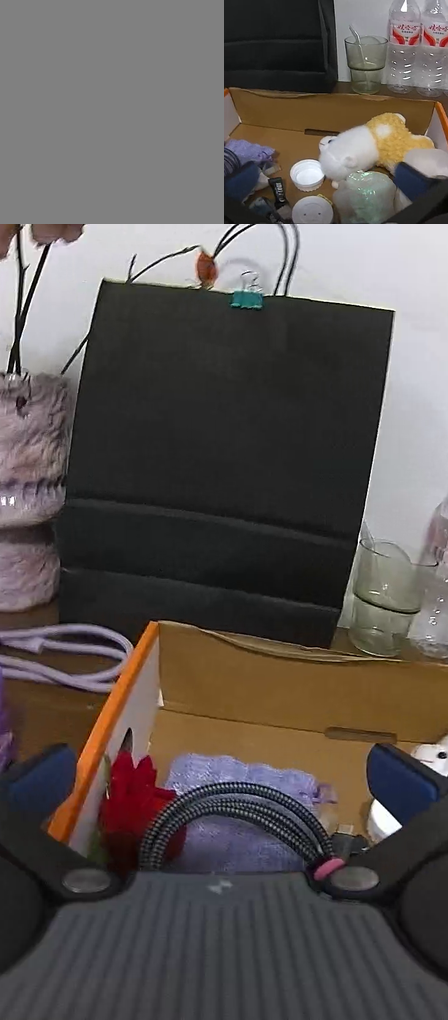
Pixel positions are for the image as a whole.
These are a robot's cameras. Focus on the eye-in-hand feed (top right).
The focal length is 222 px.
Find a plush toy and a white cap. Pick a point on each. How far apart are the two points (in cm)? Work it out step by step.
Plush toy: at (371, 147), depth ~ 24.3 cm
White cap: at (307, 175), depth ~ 25.1 cm
Offset across the image ~ 8.1 cm
Depth offset = 25.1 - 24.3 = 0.8 cm
Total distance = sqrt(offset across the image**2 + depth offset**2) = sqrt(8.1**2 + 0.8**2) = 8.1 cm
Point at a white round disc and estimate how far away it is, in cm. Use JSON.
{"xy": [312, 210], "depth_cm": 20.1}
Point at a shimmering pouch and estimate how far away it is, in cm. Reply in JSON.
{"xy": [365, 195], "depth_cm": 18.0}
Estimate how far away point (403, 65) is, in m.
0.419
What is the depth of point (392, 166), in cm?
23.2
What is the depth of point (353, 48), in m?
0.408
